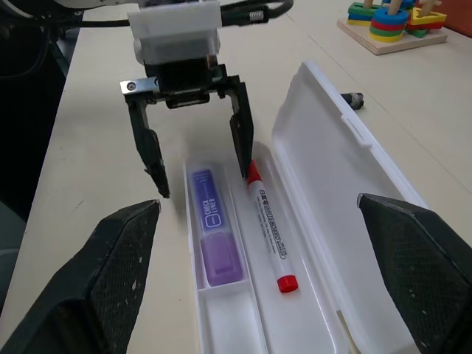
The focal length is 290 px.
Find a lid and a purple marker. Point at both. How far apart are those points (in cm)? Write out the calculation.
Lid: at (330, 160), depth ≈ 20.0 cm
Purple marker: at (222, 261), depth ≈ 21.6 cm
Difference in the image plane ≈ 10.6 cm
Depth difference = 21.6 - 20.0 = 1.6 cm
Straight-line distance = √(difference in the image plane² + depth difference²) = √(10.6² + 1.6²) = 10.7 cm
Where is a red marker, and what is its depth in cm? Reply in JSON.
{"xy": [284, 272], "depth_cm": 20.6}
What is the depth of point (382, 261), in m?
0.087
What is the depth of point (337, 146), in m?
0.191
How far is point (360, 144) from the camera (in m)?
0.161
